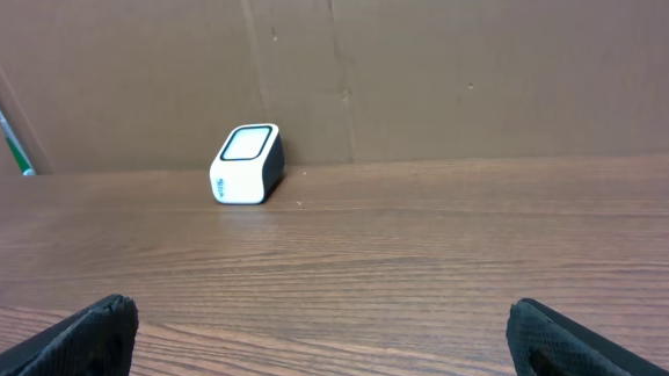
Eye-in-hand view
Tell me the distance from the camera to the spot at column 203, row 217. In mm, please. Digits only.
556
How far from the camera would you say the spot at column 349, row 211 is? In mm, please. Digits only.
509
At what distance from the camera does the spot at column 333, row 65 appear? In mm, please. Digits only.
589
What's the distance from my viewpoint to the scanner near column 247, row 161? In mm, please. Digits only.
560
